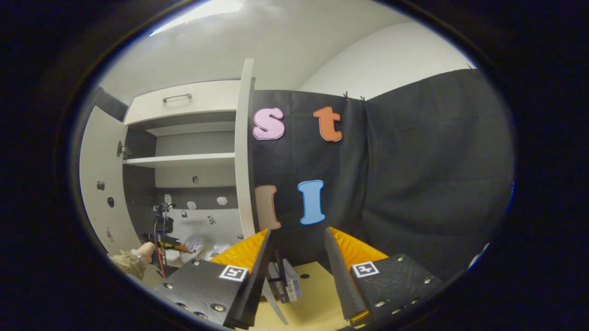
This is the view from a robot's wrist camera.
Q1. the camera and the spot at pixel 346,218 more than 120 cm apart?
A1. no

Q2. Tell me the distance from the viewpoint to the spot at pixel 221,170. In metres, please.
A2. 0.623 m

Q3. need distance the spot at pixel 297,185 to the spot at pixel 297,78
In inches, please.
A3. 81.2 in

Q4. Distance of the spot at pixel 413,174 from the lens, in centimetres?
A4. 60.9 cm

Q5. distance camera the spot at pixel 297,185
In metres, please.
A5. 0.776 m

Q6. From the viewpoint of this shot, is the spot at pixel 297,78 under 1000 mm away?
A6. no

